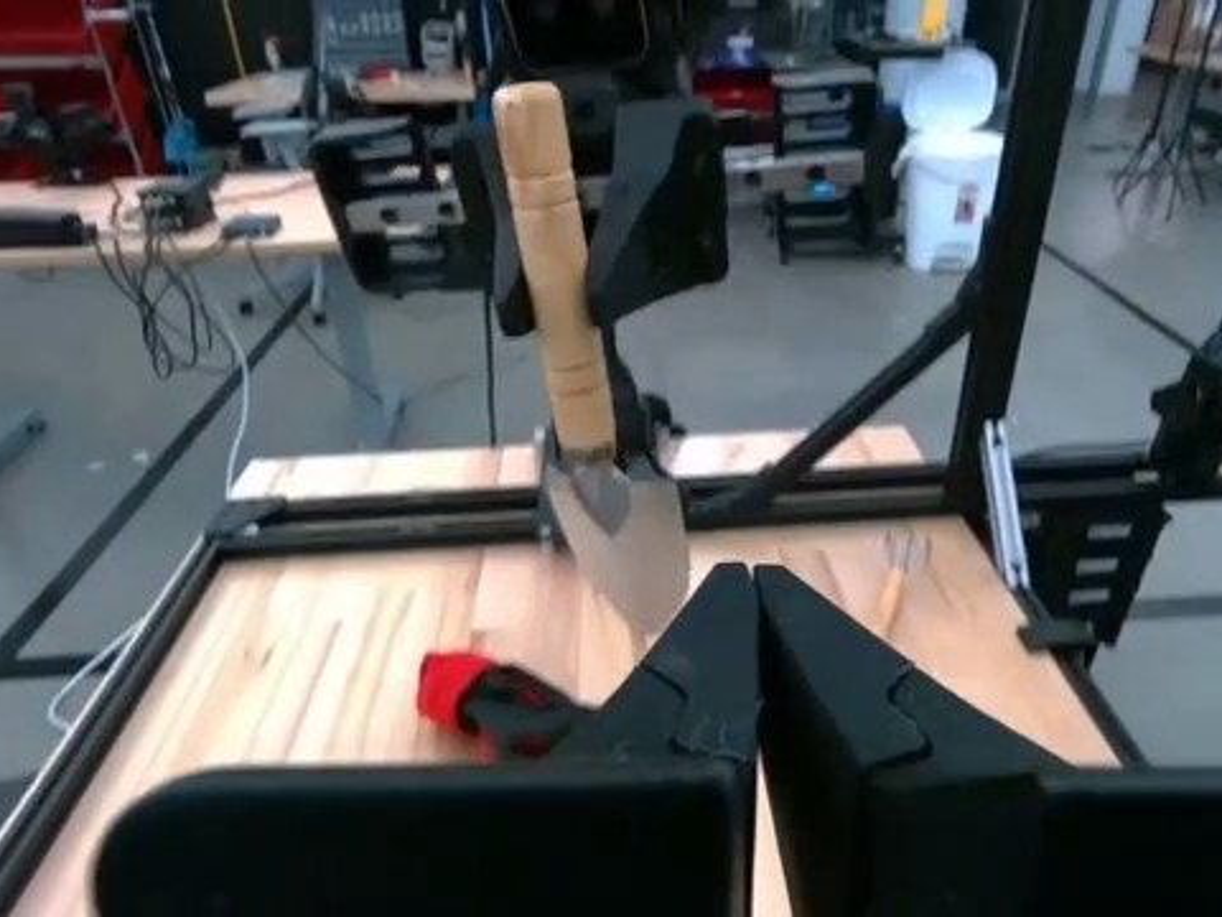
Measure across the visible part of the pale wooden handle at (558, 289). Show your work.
Physical span ~ 9.5 cm
Opposite edges: (523, 86), (586, 452)
Span in pixels = sqrt((586 - 523)**2 + (452 - 86)**2) = 371 px
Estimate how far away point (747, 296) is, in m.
3.784
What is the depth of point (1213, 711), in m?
1.693
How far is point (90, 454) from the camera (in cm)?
261.1
